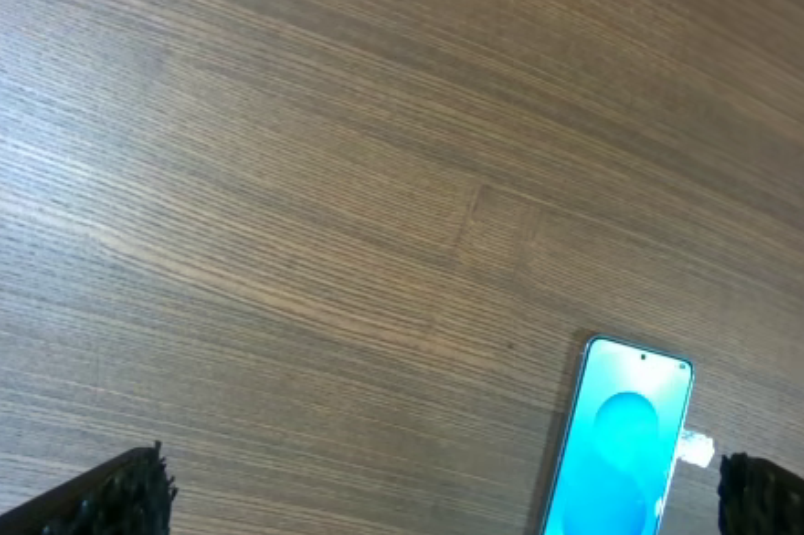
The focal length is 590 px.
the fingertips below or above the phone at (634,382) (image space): Below.
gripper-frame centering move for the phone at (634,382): Right by 0.101 m and down by 0.128 m.
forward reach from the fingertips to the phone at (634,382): 0.201 m.
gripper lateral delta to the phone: Right by 0.101 m.
